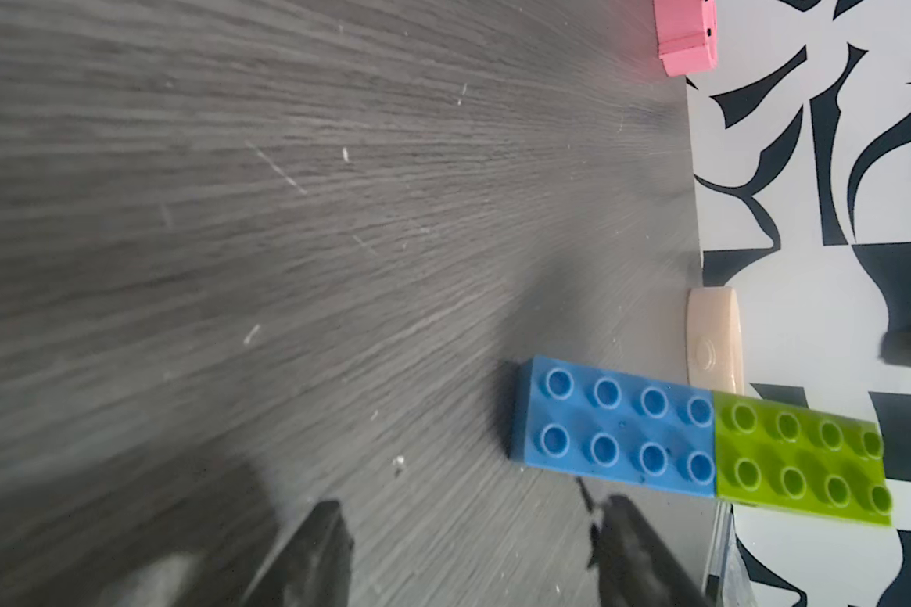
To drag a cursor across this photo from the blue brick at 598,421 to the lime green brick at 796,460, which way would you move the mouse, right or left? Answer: Right
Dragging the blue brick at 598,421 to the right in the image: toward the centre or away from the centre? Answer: Away from the centre
